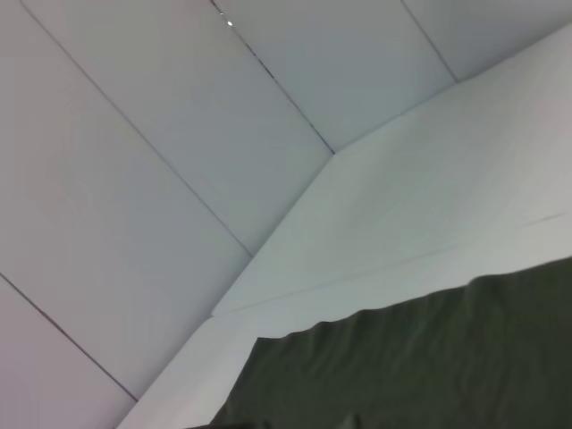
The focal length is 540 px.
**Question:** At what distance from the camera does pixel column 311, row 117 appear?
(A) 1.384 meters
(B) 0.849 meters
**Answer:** A

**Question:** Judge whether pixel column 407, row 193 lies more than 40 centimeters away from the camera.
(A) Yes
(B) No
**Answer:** A

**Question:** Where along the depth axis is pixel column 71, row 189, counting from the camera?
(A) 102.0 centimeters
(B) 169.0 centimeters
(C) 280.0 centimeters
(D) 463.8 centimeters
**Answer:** A

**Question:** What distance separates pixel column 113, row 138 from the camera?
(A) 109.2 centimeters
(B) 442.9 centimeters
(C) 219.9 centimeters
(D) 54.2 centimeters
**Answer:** A

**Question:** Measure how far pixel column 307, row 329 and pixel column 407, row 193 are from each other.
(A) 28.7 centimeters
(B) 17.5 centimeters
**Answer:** A

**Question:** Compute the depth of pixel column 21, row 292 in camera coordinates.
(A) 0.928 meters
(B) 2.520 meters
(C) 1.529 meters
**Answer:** A

